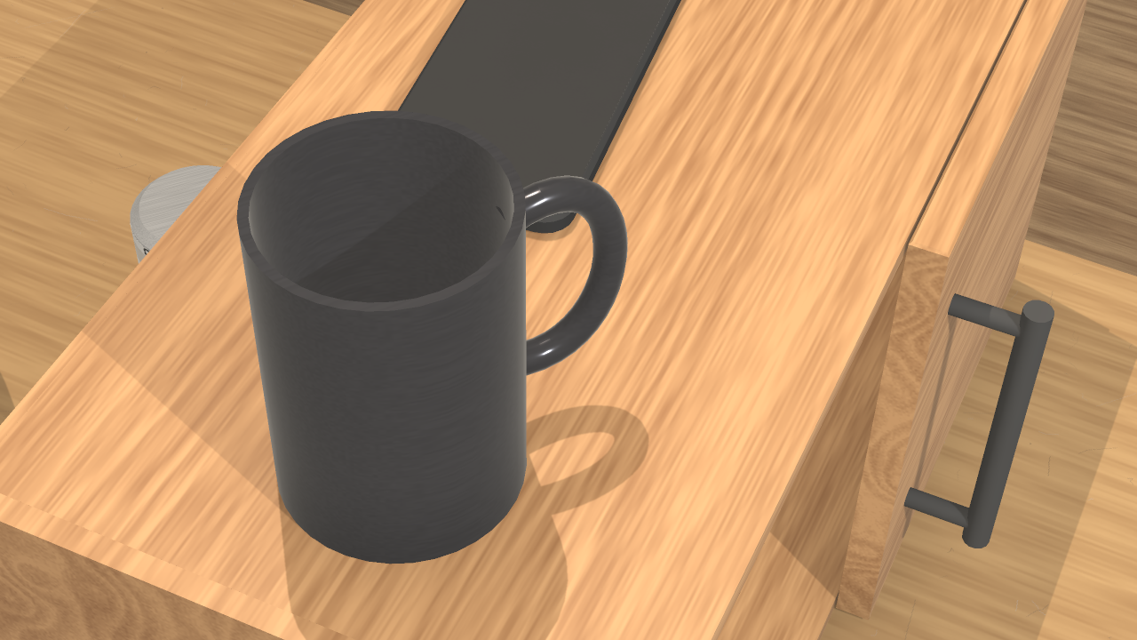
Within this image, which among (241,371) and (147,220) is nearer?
(241,371)

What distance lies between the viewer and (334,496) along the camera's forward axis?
54.0 centimetres

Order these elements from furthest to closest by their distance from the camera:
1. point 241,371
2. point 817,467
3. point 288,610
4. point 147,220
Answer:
point 817,467 > point 147,220 > point 241,371 > point 288,610

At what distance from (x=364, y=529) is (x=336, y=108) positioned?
19.6 centimetres

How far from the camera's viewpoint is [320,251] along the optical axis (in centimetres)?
55.5

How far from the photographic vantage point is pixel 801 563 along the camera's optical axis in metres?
0.812

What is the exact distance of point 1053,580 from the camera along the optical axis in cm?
81.8

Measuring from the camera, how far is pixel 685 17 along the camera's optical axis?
2.384 ft

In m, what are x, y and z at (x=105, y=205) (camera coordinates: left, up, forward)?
(0.227, 0.056, 0.962)

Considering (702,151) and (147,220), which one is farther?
(147,220)

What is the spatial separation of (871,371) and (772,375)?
0.939 ft

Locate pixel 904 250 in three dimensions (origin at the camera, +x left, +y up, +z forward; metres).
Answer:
(-0.112, 0.023, 0.653)

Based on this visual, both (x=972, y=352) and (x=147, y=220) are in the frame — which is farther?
(x=972, y=352)

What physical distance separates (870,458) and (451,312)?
0.936ft

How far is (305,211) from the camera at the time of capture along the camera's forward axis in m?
0.540

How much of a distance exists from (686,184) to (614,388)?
0.095 m

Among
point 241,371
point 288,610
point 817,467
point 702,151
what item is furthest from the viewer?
point 817,467

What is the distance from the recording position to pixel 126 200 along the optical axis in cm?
96.4

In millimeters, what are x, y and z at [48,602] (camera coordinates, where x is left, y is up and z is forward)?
(156, -85, 589)

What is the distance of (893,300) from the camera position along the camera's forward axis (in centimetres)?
91.4

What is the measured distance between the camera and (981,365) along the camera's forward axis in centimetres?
89.9

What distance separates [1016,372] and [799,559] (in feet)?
0.498

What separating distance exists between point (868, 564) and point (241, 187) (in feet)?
0.957
